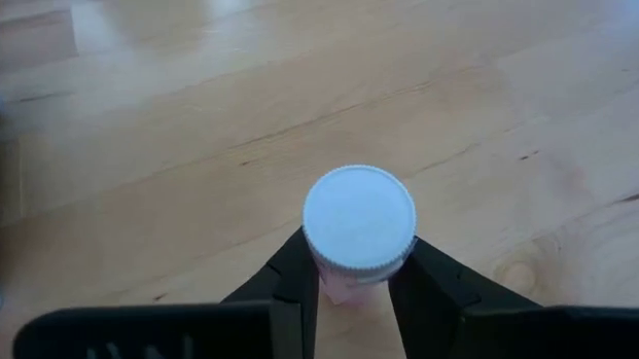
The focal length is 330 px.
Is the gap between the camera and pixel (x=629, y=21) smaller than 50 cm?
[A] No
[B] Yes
B
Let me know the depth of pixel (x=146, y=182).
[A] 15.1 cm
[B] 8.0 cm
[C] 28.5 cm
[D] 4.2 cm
A
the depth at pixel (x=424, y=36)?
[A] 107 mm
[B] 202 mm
B
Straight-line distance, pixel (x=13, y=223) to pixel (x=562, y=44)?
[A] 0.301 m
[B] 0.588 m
A
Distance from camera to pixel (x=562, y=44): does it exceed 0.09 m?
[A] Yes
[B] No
A
